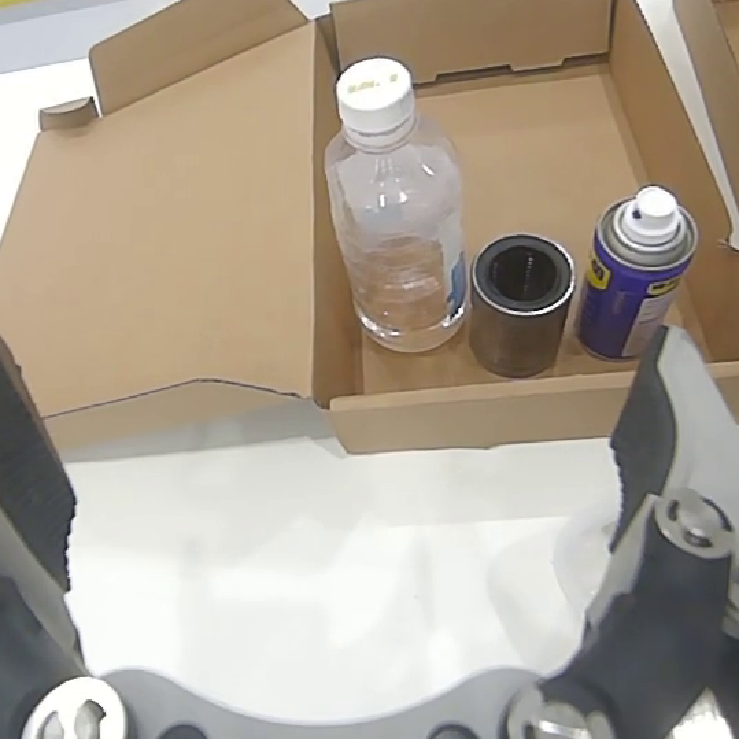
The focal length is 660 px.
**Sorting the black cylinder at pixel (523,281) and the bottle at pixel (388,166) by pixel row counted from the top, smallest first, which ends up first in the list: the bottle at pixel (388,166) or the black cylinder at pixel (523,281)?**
the bottle

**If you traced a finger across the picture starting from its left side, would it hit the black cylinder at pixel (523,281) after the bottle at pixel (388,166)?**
yes

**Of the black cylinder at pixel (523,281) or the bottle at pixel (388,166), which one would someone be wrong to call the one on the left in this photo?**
the black cylinder

